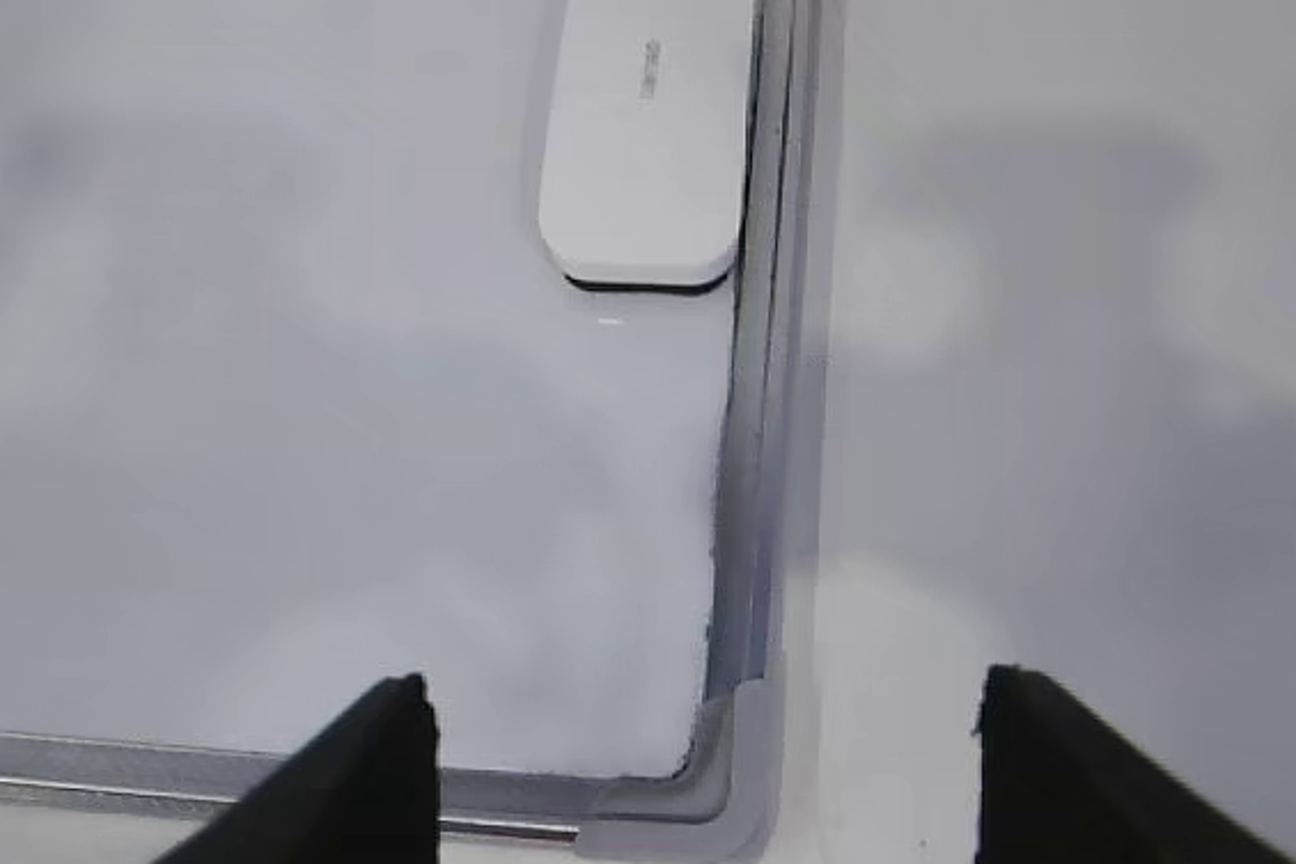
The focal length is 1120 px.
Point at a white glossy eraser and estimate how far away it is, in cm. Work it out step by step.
Pixel: (650, 101)
Edge pixels: (549, 133), (746, 148)
Size in the image = √((746 − 549)² + (148 − 133)²) = 198 px
Actual size ≈ 6.4 cm
Distance = focal length × actual size ÷ size in the image = 1120 × 6.4 ÷ 198 = 36.2 cm
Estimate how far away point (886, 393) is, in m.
0.355
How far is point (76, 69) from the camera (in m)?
0.416
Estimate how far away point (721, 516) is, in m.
0.333
